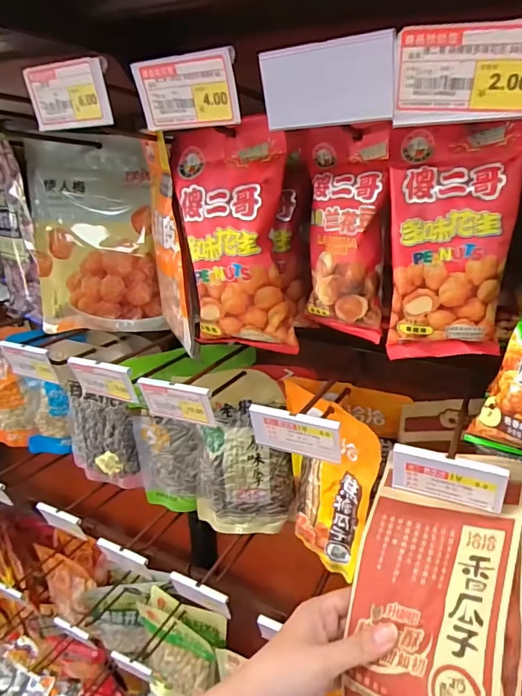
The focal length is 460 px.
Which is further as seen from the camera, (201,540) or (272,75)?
(201,540)

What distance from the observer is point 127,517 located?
44.60 inches

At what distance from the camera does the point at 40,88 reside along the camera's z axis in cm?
37.8

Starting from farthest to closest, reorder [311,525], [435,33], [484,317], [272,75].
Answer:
[311,525] > [484,317] > [272,75] > [435,33]

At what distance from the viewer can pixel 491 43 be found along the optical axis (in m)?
0.237

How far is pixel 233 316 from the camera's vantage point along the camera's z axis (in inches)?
16.76

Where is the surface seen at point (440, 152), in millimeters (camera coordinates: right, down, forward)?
(121, -131, 316)

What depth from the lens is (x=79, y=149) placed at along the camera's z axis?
561 mm

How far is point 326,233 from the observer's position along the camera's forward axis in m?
0.378

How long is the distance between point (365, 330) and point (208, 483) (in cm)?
34.7

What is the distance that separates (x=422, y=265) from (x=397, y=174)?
2.55 inches

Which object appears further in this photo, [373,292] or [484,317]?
[373,292]

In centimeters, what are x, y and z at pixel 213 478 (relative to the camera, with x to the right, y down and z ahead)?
(-6.3, 17.4, 60.7)

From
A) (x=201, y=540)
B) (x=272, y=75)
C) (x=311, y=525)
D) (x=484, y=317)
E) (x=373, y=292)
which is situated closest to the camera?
(x=272, y=75)

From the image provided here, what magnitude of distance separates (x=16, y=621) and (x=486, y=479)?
1.302 meters

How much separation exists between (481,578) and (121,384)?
14.07 inches

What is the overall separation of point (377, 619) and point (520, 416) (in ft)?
0.667

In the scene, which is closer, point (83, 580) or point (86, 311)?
point (86, 311)

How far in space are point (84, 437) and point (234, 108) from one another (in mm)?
525

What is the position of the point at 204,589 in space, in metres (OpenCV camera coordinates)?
(-0.068, 0.295, 0.548)

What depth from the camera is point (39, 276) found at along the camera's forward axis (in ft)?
1.926

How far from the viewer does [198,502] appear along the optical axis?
643 mm

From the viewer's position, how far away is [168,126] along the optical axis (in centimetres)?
34.7
